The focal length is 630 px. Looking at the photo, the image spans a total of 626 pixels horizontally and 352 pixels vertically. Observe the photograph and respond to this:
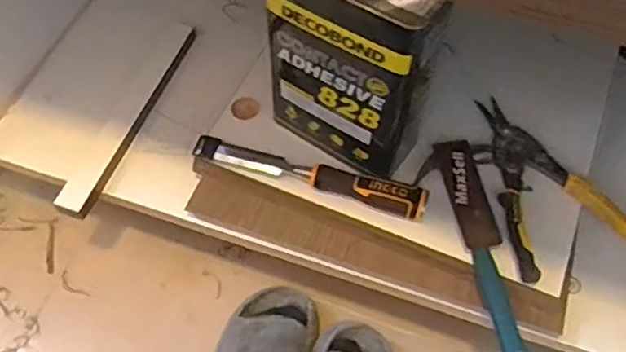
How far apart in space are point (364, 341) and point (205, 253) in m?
0.26

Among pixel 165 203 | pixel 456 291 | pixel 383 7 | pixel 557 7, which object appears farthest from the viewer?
pixel 557 7

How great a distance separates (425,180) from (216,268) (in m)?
0.33

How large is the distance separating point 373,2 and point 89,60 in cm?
49.7

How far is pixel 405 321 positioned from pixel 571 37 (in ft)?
1.50

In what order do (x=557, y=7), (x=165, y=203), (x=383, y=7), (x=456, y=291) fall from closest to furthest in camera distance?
1. (x=383, y=7)
2. (x=456, y=291)
3. (x=165, y=203)
4. (x=557, y=7)

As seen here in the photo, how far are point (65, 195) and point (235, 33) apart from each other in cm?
33.2

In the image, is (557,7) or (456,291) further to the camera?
(557,7)

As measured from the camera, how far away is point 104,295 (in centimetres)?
85.6

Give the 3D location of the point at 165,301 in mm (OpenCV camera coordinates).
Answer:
(-200, 170, 852)

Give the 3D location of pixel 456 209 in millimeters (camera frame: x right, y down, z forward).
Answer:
(159, 37, 699)

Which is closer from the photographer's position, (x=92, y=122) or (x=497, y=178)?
(x=497, y=178)

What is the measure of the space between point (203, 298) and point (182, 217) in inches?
5.97

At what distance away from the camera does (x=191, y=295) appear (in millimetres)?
856

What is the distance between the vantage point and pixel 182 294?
2.812 feet

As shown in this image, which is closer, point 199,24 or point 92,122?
point 92,122

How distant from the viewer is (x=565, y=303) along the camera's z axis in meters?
0.69

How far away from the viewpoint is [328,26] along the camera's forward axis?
1.928 ft

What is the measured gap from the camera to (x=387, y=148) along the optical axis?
0.69 m

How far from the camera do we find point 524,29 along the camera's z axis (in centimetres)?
90.9

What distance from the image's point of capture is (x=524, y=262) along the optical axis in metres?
0.66

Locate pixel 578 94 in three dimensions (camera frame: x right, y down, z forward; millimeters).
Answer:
(373, -114, 882)

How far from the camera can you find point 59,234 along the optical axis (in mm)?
891
